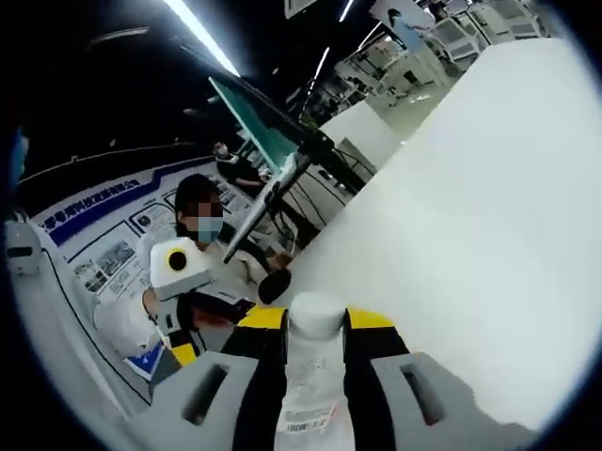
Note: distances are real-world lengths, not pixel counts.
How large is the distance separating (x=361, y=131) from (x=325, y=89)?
149.84 inches

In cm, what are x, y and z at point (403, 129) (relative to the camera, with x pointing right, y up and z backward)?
(134.0, 132.3, -248.6)

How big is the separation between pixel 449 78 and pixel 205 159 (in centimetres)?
534.3

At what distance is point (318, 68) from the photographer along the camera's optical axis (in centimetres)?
407.6

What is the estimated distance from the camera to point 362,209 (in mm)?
370

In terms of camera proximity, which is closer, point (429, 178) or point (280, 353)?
point (280, 353)

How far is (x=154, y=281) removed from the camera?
6.26 inches

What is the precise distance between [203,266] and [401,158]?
39.9cm

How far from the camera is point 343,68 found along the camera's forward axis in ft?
12.979

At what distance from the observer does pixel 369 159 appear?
1681mm

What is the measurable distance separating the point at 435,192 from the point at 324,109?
17.206 ft

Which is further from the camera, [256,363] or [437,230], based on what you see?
[437,230]

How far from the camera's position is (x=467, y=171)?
7.76 inches

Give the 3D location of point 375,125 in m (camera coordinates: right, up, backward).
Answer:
(0.574, 0.841, -1.576)

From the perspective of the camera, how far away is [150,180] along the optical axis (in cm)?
222.8

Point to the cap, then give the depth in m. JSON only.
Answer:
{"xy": [316, 314], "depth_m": 0.097}

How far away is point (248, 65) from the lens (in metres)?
2.985

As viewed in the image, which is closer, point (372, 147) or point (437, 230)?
point (437, 230)
